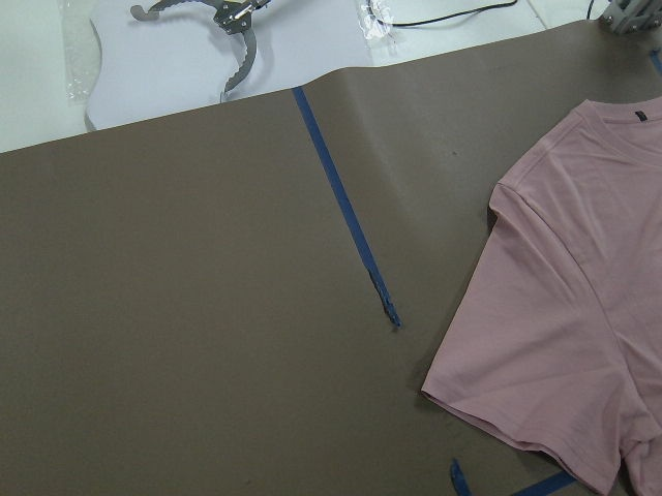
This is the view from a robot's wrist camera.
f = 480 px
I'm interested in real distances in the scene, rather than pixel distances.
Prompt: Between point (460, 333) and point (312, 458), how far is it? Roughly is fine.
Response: around 15 centimeters

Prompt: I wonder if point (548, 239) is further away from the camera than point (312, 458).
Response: yes

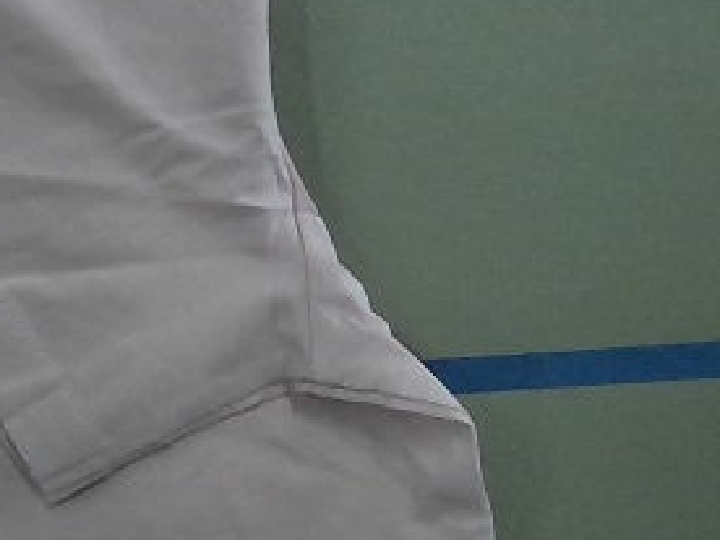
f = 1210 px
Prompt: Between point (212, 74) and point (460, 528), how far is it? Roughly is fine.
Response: around 14 centimeters

